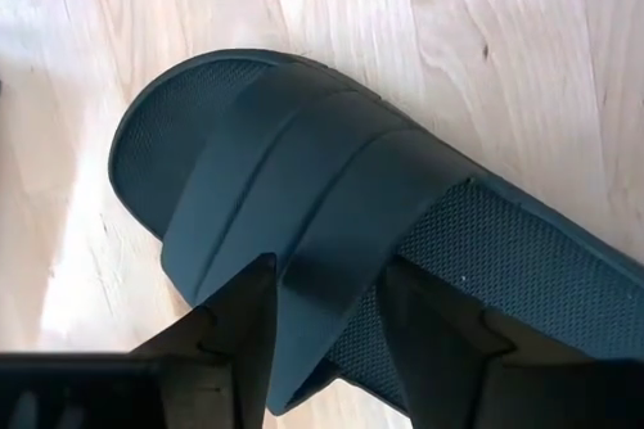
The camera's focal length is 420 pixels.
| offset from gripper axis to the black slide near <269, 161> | left: 13 mm, up: 27 mm |
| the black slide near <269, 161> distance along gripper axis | 16 mm |
